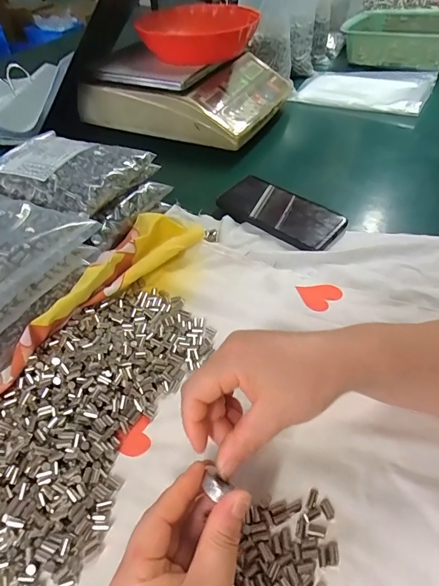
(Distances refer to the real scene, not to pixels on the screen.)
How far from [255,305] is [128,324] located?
5.15 inches

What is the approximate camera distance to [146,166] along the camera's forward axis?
1.528 feet

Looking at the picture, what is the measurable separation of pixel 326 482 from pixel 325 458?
1.7 cm

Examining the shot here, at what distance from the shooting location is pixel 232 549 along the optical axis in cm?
20.3

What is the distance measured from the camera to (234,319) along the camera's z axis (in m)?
0.391

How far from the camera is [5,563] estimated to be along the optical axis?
9.83 inches

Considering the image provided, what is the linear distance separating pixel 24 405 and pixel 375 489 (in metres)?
0.275

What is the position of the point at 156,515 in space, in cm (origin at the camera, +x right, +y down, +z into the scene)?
(-3.4, 12.1, 20.8)

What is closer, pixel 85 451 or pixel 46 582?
pixel 46 582

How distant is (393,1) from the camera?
3.831 feet

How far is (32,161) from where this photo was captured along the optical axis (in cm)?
42.8

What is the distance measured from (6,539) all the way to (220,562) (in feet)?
0.516

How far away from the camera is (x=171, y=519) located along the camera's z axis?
0.209 meters

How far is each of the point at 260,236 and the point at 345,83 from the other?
51.9 cm

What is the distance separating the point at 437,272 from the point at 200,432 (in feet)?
1.066

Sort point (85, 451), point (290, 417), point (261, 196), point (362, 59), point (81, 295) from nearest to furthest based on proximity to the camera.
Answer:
point (290, 417) < point (85, 451) < point (81, 295) < point (261, 196) < point (362, 59)

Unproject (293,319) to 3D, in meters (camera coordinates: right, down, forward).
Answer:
(0.075, 0.027, 0.388)

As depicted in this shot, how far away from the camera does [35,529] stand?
25.9 cm

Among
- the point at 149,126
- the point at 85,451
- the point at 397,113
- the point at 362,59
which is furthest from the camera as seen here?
the point at 362,59

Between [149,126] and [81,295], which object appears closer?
[81,295]

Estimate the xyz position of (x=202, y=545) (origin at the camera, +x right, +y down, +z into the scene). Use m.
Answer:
(-0.009, 0.132, 0.200)

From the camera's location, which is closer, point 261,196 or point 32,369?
point 32,369

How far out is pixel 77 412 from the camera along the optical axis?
30.8 centimetres
